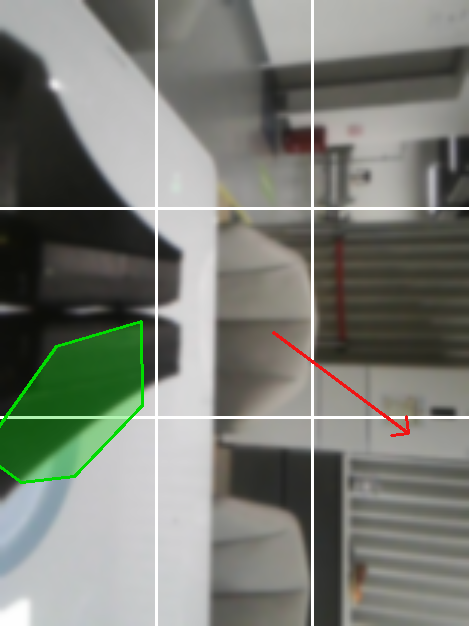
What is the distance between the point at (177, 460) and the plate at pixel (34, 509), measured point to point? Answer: approx. 336 millimetres
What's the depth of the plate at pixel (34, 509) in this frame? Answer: approx. 420 millimetres
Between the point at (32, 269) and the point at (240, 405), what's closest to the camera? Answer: the point at (32, 269)
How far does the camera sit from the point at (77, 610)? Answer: approx. 482 millimetres
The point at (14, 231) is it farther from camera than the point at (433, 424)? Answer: no
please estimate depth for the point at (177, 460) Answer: approx. 744 millimetres
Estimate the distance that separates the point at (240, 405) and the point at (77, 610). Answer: approx. 641 millimetres
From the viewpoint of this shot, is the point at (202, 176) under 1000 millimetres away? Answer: yes
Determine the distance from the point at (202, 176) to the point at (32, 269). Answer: approx. 834 millimetres
